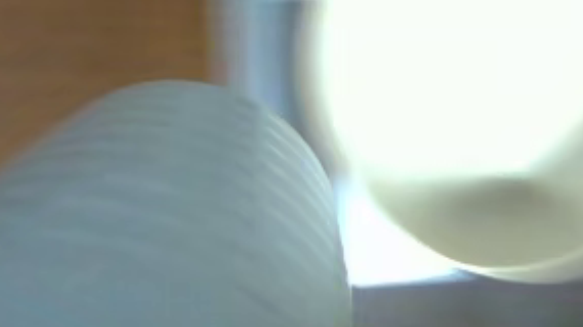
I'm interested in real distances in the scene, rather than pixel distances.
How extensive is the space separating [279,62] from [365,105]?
0.178 ft

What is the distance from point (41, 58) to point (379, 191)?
0.200m

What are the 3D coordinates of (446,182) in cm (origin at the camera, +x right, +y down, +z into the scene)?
(8.6, 1.1, 36.1)

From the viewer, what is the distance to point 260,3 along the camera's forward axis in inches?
14.73

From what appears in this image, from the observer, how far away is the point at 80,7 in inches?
14.91

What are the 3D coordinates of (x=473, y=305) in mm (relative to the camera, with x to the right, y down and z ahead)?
(106, 83, 380)

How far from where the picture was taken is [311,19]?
37.4 cm

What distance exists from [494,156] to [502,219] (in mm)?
40

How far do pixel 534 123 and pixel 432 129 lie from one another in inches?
2.30

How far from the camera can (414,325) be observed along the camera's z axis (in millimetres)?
382

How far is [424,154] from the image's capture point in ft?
1.199

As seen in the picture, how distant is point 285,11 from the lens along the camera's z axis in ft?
1.227

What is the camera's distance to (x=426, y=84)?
1.200ft

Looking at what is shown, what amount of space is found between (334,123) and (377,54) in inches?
1.80

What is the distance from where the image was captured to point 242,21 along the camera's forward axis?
375mm

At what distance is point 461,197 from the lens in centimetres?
35.5

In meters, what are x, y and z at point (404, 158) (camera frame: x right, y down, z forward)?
(0.063, -0.003, 0.366)

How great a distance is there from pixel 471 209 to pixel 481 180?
0.021 meters
